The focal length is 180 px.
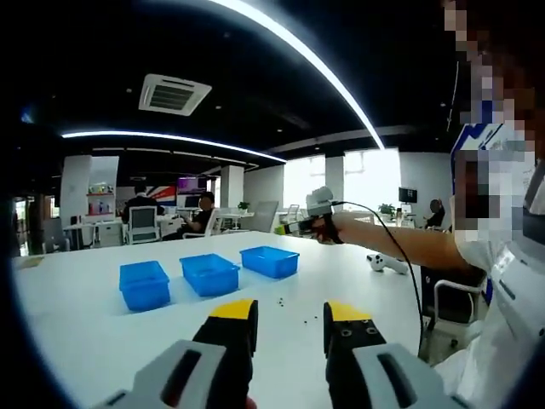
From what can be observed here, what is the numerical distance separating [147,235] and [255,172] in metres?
4.38

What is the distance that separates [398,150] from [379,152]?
557 millimetres

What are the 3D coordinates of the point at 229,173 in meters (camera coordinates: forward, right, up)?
(5.315, -1.793, 1.475)

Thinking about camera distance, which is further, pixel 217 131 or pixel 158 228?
pixel 217 131

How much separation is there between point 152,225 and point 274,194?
3872 millimetres

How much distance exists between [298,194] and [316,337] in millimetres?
5077

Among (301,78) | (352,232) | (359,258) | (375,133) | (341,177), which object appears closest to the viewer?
(352,232)

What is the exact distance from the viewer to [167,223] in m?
2.53

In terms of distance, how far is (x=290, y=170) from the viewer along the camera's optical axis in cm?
534.6

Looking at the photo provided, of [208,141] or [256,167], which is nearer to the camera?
[208,141]

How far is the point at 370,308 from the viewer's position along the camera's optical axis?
12.47 inches

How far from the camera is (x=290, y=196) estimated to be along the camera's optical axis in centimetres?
534.2

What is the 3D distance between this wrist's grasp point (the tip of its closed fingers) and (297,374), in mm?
149

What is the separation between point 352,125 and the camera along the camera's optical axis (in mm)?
3332

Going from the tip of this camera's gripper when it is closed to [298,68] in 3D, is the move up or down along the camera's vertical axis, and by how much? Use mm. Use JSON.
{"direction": "up", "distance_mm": 2002}

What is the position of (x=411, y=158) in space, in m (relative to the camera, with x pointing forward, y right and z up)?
(3.554, 3.145, 1.552)

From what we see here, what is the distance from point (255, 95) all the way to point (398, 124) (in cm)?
294.3

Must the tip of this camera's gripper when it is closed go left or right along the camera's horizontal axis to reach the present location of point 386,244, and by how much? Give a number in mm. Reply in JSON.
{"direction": "right", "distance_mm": 222}

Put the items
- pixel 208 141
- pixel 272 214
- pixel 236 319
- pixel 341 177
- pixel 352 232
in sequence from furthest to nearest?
pixel 341 177 > pixel 208 141 > pixel 272 214 > pixel 352 232 > pixel 236 319

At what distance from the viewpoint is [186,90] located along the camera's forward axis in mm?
1567

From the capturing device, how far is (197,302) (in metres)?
0.33

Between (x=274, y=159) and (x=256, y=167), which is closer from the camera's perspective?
(x=274, y=159)

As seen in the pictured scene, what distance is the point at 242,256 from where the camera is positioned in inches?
22.67

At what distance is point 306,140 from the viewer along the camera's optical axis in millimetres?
4271

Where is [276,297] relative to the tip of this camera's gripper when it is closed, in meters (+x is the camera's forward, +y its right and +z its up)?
(0.258, -0.021, -0.124)

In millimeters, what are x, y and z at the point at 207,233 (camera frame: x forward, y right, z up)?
(2157, -1020, -171)

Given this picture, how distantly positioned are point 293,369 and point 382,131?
427.8 cm
